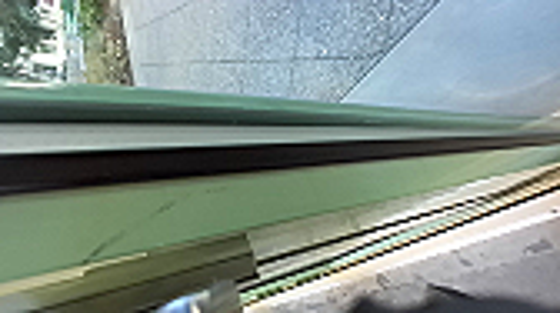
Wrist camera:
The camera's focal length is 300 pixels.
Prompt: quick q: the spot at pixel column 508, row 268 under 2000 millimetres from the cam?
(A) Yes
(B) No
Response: (A) Yes

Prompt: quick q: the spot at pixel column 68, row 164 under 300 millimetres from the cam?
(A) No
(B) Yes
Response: (B) Yes

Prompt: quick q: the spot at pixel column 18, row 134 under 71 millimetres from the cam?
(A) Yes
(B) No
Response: (B) No

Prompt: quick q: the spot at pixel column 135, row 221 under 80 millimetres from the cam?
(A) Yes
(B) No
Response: (B) No

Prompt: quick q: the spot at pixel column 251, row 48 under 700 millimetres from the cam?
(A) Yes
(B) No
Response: (B) No

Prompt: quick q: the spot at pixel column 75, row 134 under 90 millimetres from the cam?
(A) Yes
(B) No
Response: (B) No

